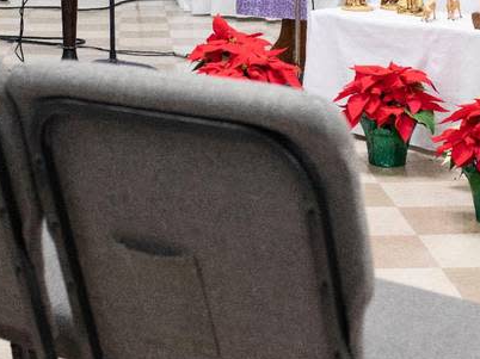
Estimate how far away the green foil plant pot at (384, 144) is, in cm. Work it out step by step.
Opposite edges: (374, 120), (374, 167)
Real size ≈ 17.2 cm
Apparent size = 167 - 120 = 47 px
Focal length ≈ 1240 px
Depth = focal length · real size / apparent size = 1240 · 17.2 / 47 = 453.8 cm
